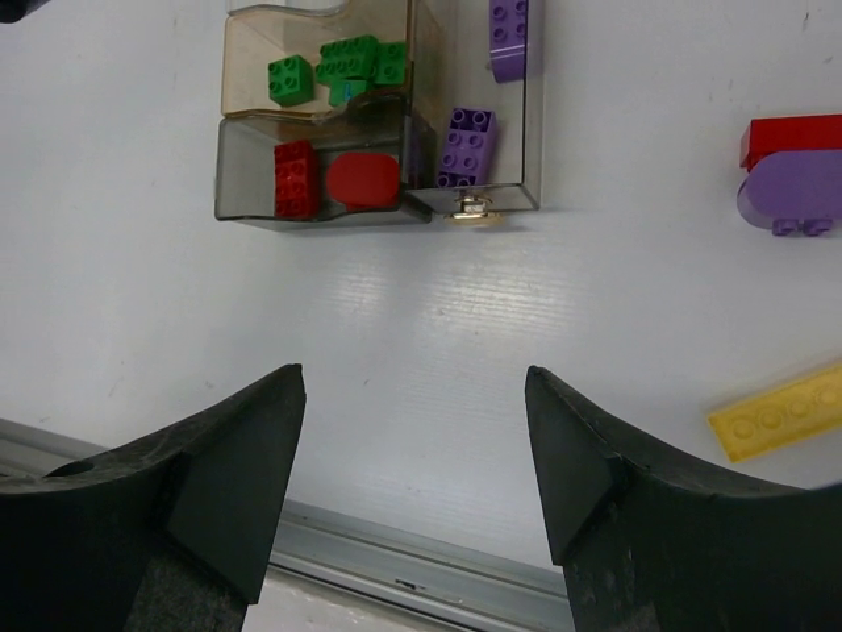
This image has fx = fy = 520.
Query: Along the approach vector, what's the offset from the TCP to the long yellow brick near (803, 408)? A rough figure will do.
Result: 7 centimetres
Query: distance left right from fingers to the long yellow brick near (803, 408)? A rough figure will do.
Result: 22 centimetres right
